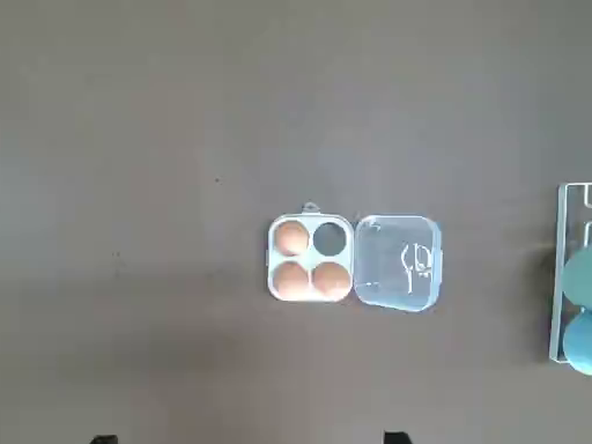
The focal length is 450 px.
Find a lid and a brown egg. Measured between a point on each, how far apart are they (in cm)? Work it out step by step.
Lid: at (398, 254), depth ~ 51.7 cm
Brown egg: at (331, 278), depth ~ 52.5 cm
Gap in the image plane ~ 8.1 cm
Depth gap = 52.5 - 51.7 = 0.8 cm
Total distance = sqrt(gap in the image plane**2 + depth gap**2) = sqrt(8.1**2 + 0.8**2) = 8.1 cm
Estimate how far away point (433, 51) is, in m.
0.540
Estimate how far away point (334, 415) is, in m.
0.593
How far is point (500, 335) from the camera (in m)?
0.584
